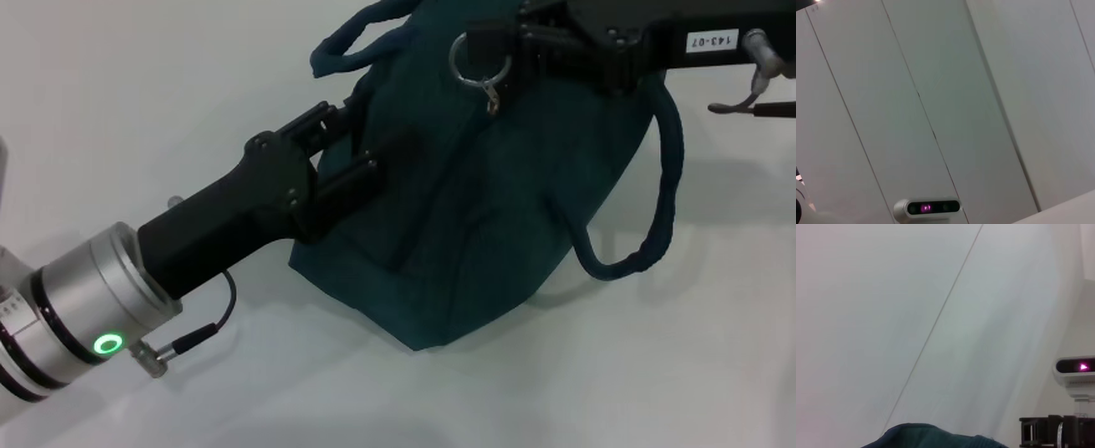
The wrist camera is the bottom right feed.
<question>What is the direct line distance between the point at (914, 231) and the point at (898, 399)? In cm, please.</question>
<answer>30.6 cm</answer>
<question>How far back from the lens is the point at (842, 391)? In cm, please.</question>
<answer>51.8 cm</answer>
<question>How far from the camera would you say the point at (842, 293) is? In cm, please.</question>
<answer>47.0 cm</answer>
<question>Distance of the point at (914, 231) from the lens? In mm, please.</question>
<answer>566 mm</answer>
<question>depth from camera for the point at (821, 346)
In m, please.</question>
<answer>0.464 m</answer>
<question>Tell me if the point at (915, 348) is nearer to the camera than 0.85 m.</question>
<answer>yes</answer>
